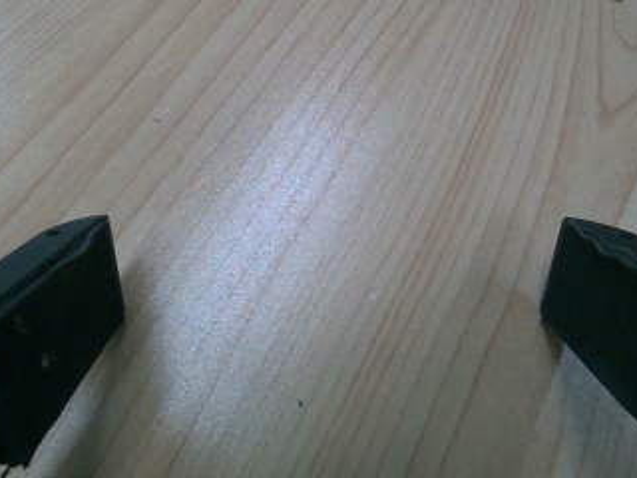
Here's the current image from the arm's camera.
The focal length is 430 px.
| point (540,263) distance to camera | 0.103 meters. |
| point (126,74) distance to camera | 0.120 meters. |
| point (241,415) distance to camera | 0.087 meters. |
| point (574,333) distance to camera | 0.081 meters. |
